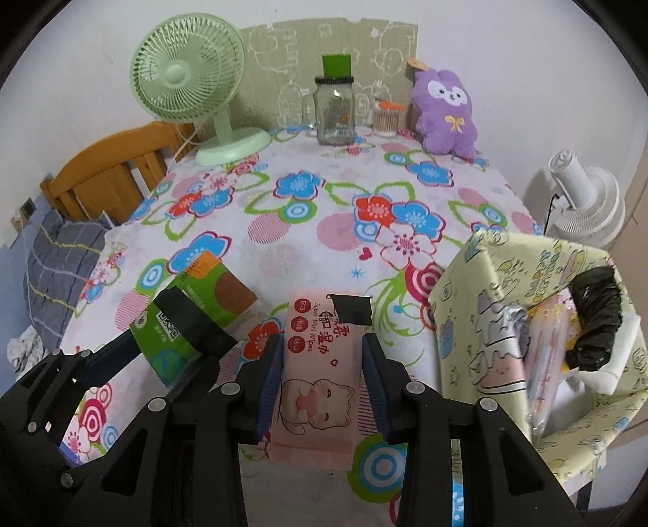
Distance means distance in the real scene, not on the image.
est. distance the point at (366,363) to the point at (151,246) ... 34 centimeters
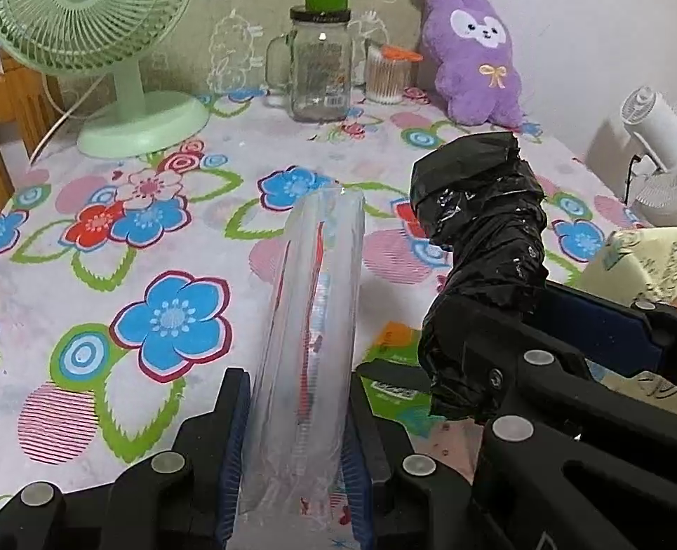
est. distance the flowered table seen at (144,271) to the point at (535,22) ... 71 centimeters
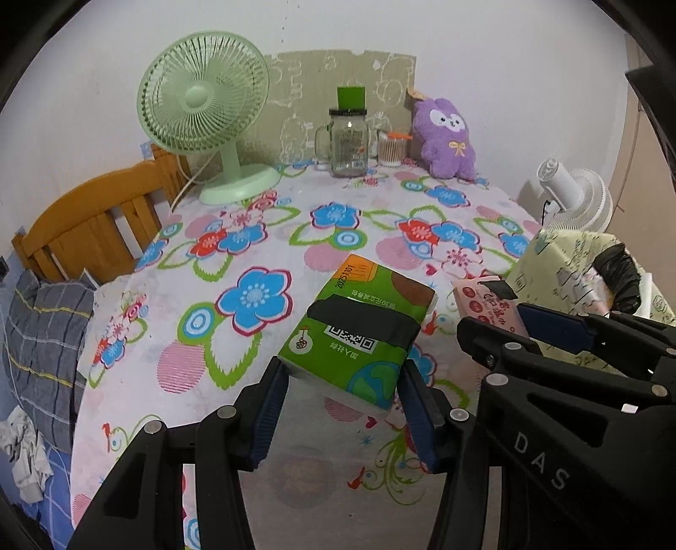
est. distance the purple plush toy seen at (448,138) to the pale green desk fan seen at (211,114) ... 46 centimeters
